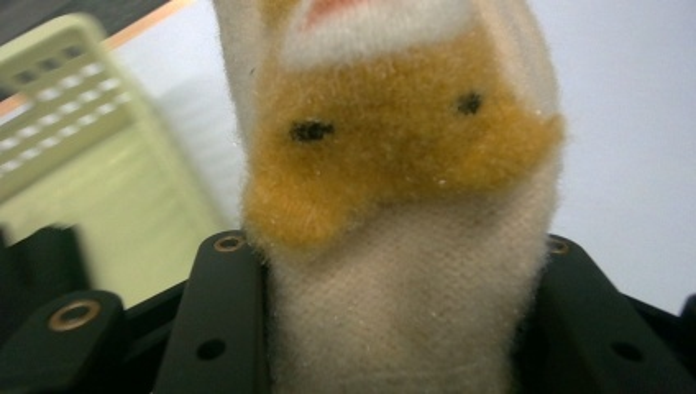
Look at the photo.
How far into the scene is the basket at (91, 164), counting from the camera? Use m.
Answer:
0.27
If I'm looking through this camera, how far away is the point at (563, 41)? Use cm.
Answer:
28
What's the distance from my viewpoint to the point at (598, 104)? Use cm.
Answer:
26
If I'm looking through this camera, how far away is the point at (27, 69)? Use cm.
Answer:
22
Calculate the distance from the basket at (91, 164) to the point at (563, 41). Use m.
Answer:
0.38
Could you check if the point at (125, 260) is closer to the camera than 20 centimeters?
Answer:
no
